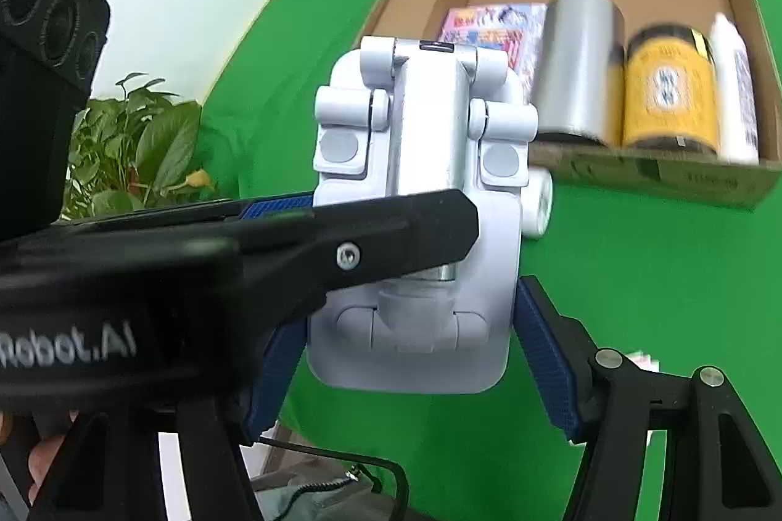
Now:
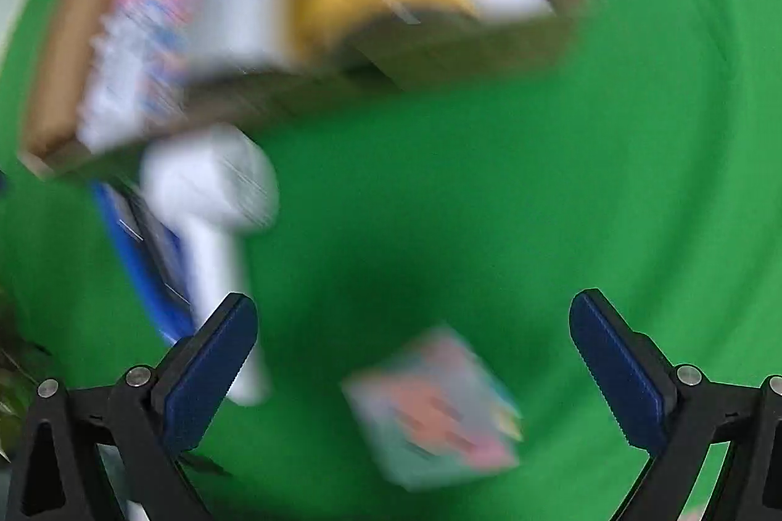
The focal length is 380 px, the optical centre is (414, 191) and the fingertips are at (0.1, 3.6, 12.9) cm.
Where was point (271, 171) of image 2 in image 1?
[552, 204]
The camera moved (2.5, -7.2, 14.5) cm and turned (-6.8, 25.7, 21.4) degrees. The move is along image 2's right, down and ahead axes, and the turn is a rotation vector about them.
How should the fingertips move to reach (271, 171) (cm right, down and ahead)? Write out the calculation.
Match in image 1: (552, 204)
Lens distortion: too large to triangulate
Depth by eye ≈ 22.7 cm
Right of the camera ≈ -9.0 cm
Down from the camera ≈ -1.3 cm
From the fingertips = (right, down, depth) - fingertips = (-9.0, -1.3, 22.7) - (0.1, 3.6, 12.9) = (-9.1, -4.9, 9.8) cm
Between the fingers? no
